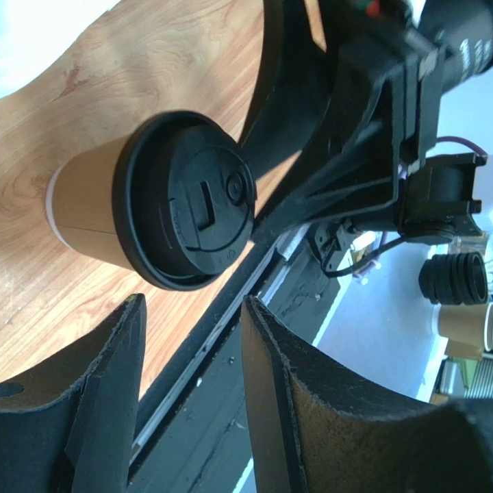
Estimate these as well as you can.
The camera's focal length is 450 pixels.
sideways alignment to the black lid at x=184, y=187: 0.5 cm left.
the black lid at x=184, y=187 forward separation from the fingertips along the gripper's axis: 6.9 cm.
